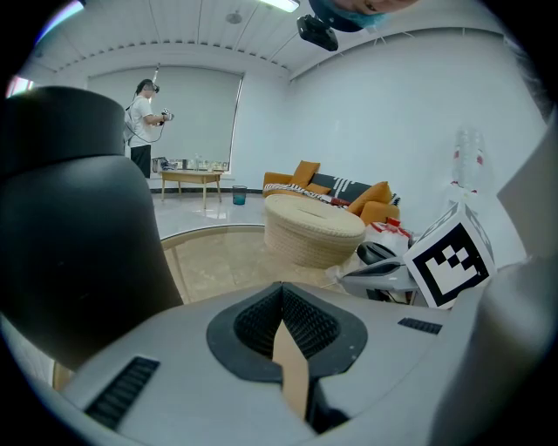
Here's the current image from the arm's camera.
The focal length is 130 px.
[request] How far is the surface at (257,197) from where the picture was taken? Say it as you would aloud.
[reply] two hundred sixty-three centimetres
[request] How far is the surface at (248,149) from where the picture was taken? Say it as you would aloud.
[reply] two hundred fifty centimetres
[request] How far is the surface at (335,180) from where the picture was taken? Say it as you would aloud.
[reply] one hundred sixty-two centimetres
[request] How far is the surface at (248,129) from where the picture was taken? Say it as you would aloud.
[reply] two hundred thirty-three centimetres
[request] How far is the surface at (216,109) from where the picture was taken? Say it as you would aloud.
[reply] one hundred ninety-seven centimetres
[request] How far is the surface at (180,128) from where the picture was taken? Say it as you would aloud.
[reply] one hundred eighty-two centimetres
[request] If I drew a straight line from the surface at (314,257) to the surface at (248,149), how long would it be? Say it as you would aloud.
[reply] two hundred eighty-four centimetres
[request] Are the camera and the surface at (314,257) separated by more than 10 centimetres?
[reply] yes
